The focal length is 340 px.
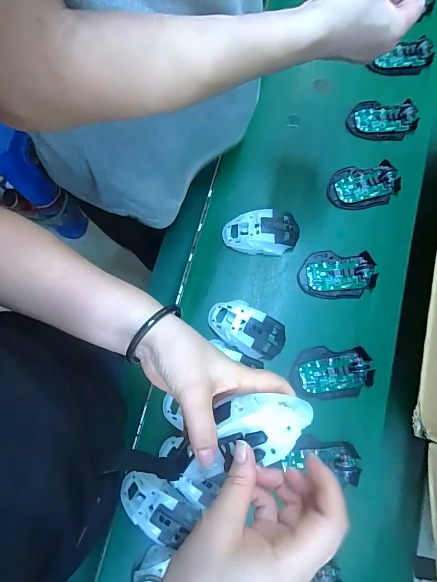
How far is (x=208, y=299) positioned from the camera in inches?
20.99

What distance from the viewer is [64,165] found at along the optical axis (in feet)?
1.322

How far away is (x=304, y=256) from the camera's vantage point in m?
0.544

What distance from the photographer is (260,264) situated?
0.545 meters

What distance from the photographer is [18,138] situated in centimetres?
101.1

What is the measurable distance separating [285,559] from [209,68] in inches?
13.12

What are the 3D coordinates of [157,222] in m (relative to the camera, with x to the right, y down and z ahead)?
(-0.090, -0.101, 0.507)

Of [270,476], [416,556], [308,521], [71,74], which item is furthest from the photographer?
[416,556]

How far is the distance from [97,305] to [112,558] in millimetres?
380

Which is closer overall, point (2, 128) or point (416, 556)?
point (416, 556)

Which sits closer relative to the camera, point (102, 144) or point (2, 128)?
point (102, 144)

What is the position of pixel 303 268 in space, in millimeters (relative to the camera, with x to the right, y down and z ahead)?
(133, -35, 537)

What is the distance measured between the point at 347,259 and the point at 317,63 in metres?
0.353

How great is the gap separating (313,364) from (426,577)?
0.302 m

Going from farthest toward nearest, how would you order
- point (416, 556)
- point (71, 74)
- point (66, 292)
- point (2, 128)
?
point (2, 128) → point (416, 556) → point (66, 292) → point (71, 74)

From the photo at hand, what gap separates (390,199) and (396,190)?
0.019 meters

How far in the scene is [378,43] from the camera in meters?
0.320

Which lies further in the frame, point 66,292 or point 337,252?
point 337,252

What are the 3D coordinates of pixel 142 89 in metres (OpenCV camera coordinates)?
(-0.056, -0.149, 0.254)

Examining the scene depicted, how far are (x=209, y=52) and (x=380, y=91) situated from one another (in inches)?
19.94

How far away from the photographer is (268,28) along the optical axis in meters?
0.275

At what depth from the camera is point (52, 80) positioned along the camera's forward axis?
21.7cm

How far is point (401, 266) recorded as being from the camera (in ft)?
1.762
